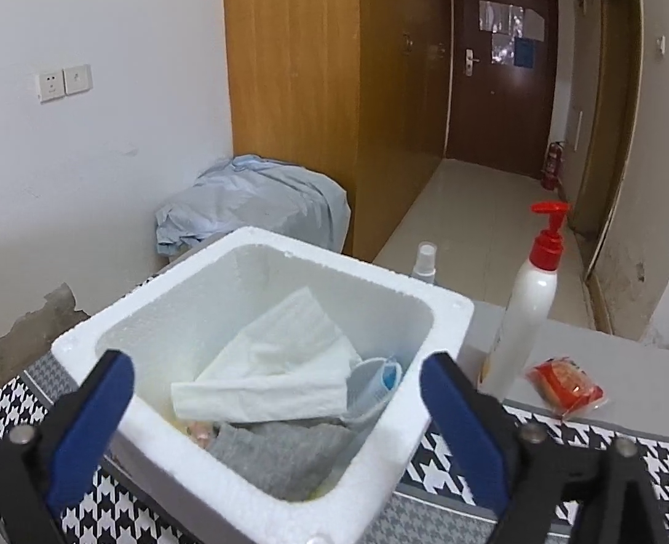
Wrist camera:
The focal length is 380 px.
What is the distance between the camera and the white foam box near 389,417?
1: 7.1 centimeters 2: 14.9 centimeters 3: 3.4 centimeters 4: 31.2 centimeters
2

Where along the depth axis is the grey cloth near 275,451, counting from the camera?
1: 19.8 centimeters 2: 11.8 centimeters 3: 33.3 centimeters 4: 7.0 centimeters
1

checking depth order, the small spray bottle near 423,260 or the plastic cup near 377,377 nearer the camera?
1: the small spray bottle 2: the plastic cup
2

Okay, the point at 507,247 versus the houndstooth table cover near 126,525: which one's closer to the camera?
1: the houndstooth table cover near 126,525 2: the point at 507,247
1

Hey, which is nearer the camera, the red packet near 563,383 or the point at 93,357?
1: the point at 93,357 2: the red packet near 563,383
1

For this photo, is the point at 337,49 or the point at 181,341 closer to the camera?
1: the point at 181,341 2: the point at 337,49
1

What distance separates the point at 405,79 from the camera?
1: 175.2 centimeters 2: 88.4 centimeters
1

